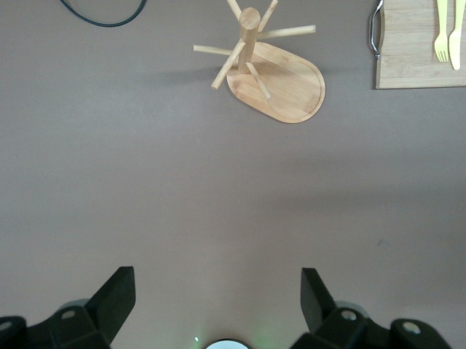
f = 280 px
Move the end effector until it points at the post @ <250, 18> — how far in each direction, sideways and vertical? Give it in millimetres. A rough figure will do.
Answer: Right by 27 millimeters / up by 231 millimeters.
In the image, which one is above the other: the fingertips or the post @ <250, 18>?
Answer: The post @ <250, 18>.
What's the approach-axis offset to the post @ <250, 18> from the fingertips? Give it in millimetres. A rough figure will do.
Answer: 180 millimeters.
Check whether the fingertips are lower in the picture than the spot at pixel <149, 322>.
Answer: No.
